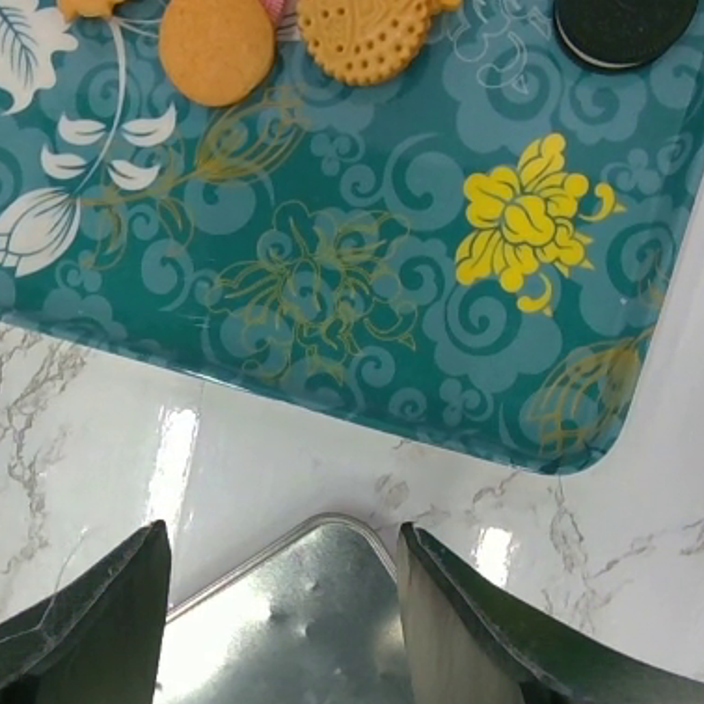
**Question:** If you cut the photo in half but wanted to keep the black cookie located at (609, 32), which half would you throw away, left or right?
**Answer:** Left.

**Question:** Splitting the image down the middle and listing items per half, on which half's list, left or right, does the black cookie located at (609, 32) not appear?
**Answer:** Left.

